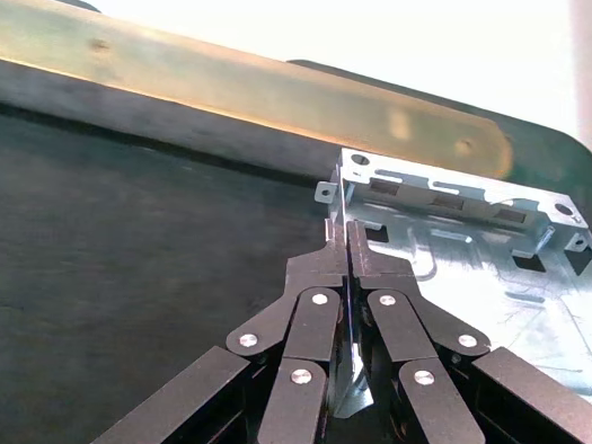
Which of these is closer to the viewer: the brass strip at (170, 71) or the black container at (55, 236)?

the black container

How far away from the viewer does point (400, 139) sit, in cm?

26.2cm

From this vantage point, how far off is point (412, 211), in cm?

20.3cm

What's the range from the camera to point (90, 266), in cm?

20.2cm

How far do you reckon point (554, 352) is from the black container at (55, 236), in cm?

19.8cm

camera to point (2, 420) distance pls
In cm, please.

17.5cm

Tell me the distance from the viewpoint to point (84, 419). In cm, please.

18.1cm

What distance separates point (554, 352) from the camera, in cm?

17.5cm

